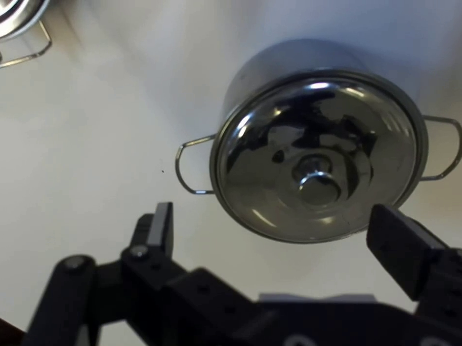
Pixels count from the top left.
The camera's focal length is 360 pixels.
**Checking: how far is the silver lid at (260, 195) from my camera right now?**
0.167 m

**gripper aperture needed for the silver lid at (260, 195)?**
0.093 m

